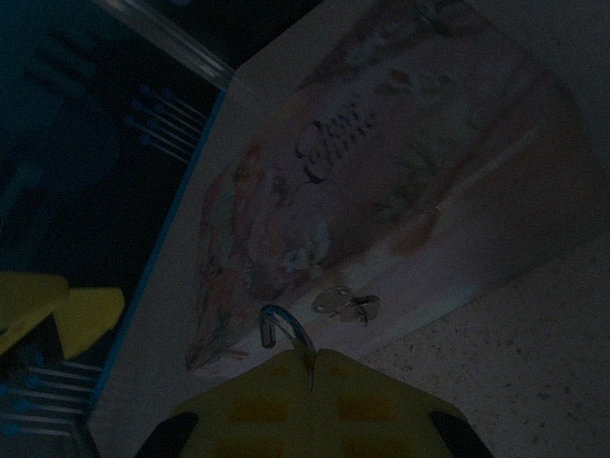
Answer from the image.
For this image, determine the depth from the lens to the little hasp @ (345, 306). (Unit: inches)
7.2 inches

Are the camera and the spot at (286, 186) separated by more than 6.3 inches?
yes

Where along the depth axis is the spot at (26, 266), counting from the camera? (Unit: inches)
24.2 inches

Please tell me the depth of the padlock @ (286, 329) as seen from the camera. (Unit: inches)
3.7 inches

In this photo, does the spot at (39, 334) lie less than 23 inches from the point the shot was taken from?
yes

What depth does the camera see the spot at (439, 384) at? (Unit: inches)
7.9 inches

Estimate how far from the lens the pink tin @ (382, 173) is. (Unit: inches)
6.8 inches

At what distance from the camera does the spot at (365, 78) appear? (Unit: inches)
8.5 inches

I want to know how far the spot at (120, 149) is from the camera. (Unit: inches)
27.9 inches

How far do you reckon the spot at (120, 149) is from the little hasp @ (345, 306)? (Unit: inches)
26.6 inches

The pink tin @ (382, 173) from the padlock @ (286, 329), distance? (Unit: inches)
4.1 inches

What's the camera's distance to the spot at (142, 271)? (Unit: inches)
28.7 inches

